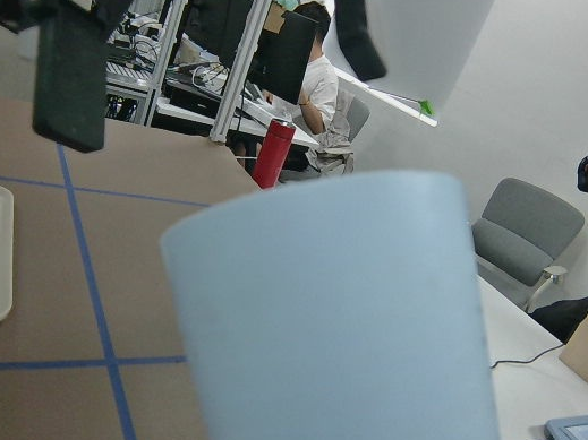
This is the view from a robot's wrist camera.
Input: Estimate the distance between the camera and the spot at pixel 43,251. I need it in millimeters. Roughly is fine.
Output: 666 millimetres
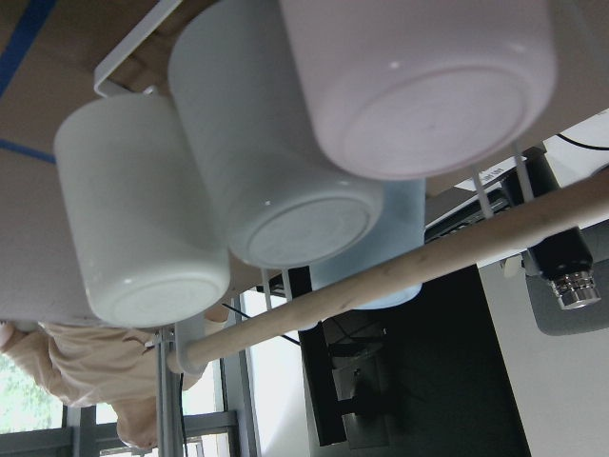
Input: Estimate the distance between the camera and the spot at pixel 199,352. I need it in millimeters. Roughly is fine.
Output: 233 millimetres
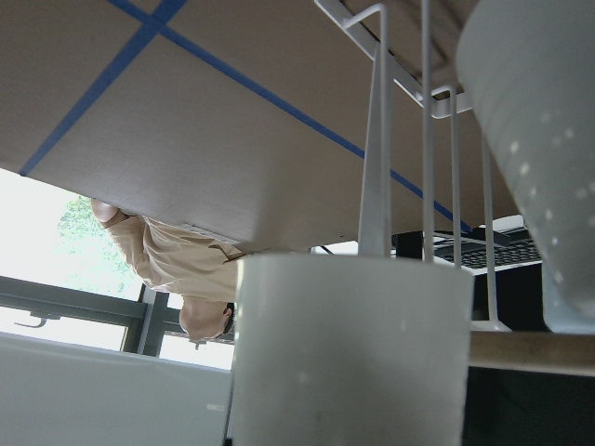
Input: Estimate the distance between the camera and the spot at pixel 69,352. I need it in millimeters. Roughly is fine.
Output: 1640 millimetres
